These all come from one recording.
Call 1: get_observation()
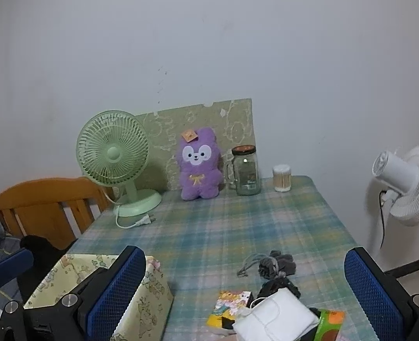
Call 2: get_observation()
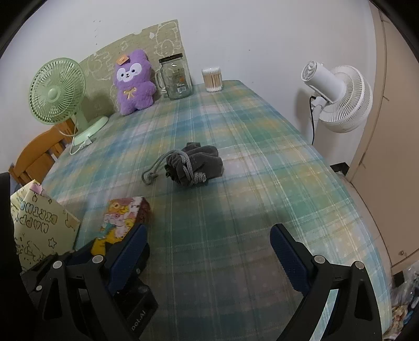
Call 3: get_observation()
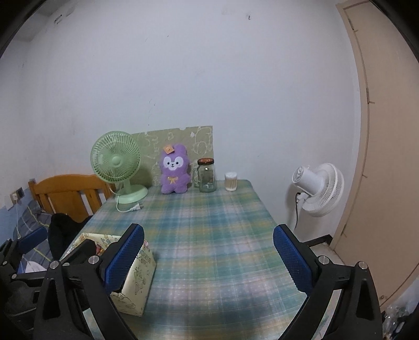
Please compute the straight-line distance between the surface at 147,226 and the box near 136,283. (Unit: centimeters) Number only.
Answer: 28.8
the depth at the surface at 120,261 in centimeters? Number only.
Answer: 7.2
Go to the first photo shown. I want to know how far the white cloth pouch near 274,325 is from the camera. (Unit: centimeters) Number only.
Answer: 23.6
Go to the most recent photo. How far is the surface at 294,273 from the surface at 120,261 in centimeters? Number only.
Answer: 9.9
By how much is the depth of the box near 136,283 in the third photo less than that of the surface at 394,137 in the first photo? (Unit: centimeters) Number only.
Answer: 48.1
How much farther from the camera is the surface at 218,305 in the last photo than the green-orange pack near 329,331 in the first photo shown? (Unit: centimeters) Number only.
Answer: 3.8
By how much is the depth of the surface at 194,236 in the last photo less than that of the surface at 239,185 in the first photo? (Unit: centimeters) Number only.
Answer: 26.1
